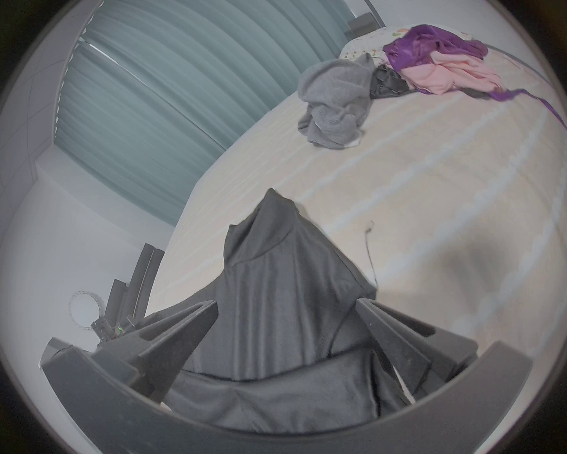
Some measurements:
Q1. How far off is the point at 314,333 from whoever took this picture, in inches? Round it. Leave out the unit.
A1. 5

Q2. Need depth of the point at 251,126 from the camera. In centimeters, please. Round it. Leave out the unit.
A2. 123

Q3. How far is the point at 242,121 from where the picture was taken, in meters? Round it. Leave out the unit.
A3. 1.19

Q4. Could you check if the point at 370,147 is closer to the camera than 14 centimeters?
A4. No.

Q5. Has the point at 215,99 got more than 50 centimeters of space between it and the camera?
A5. Yes.

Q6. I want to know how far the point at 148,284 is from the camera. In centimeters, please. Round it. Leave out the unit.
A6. 154

